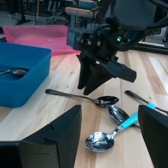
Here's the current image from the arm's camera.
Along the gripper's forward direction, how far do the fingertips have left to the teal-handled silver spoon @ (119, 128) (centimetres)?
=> 13.3 centimeters
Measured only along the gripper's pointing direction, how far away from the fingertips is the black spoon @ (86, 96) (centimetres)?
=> 23.2 centimeters
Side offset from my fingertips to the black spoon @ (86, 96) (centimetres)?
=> Left 3.5 centimeters
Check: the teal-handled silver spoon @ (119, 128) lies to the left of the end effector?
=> No
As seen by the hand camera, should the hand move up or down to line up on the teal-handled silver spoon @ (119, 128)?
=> Down
